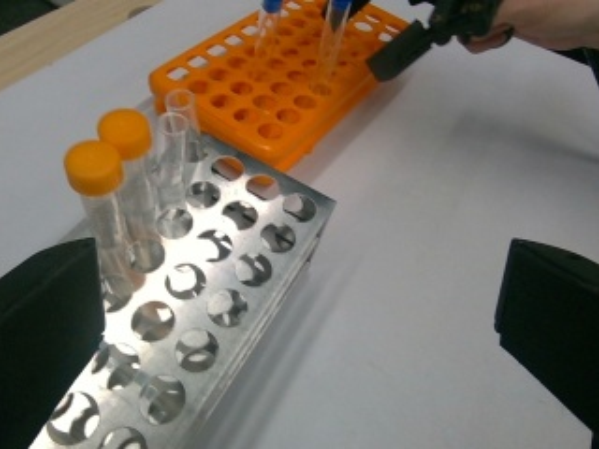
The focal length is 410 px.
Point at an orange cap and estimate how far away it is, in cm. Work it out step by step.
Position in the image: (92, 163)
Endpoints: (87, 140), (100, 195)
Span in pixels = √((100 − 87)² + (195 − 140)²) = 57 px
True span ≈ 2.2 cm
Distance = focal length × true span / span in pixels = 410 × 2.2 / 57 = 15.8 cm
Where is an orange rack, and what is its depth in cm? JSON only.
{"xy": [261, 109], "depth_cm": 30.0}
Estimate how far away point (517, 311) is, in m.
0.080
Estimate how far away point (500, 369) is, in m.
0.263
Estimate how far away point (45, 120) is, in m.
0.335
